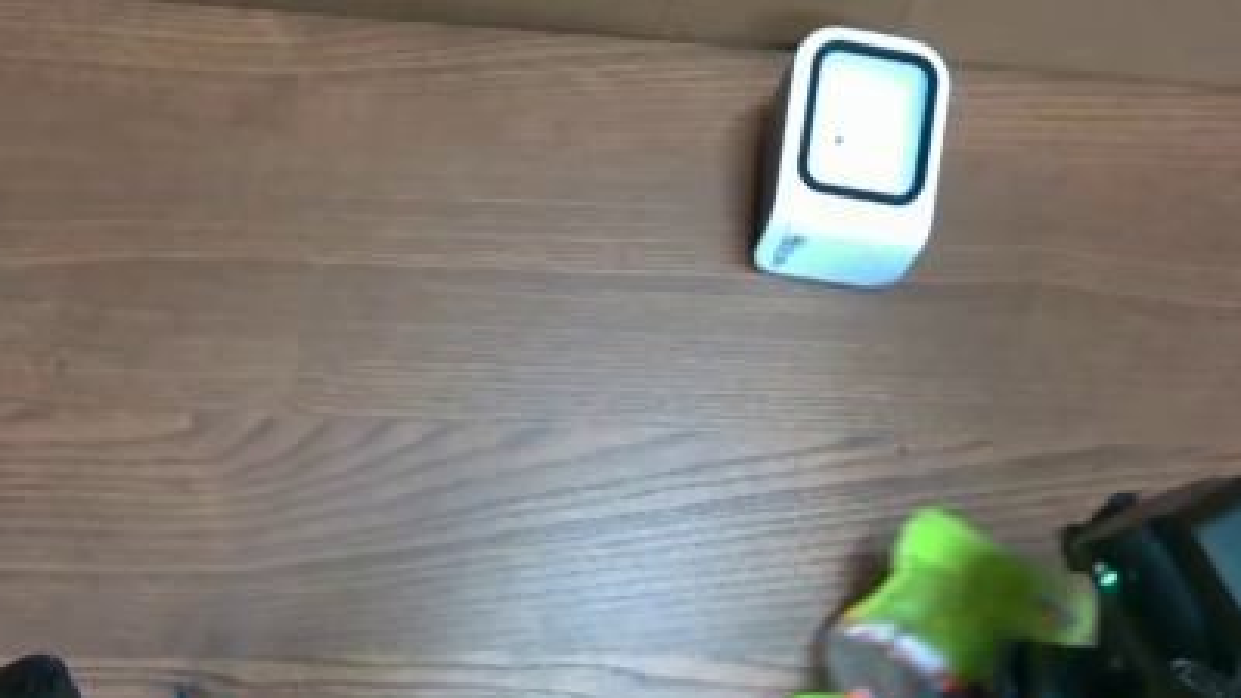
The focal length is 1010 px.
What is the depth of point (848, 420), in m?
0.576
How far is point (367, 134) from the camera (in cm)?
59.0
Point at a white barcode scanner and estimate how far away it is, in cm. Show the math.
Position in the image: (867, 88)
Endpoints: (832, 280), (873, 32)
Size in pixels = √((873 - 832)² + (280 - 32)²) = 251 px
Physical size ≈ 13.8 cm
Distance = focal length × physical size / size in pixels = 1010 × 13.8 / 251 = 55.5 cm
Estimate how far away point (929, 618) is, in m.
0.516
